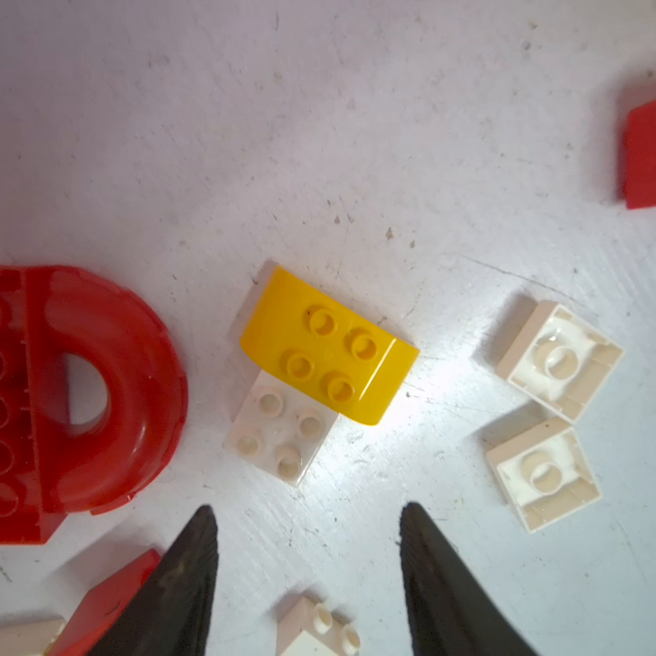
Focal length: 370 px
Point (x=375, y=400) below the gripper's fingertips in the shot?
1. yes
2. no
2
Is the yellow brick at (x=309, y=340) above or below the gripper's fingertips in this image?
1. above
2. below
1
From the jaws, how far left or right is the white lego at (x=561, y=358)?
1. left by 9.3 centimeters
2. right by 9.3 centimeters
2
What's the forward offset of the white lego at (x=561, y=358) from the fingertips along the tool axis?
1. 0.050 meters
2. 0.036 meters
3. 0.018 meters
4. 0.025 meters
1
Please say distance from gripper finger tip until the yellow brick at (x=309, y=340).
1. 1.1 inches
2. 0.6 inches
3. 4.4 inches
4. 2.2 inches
4
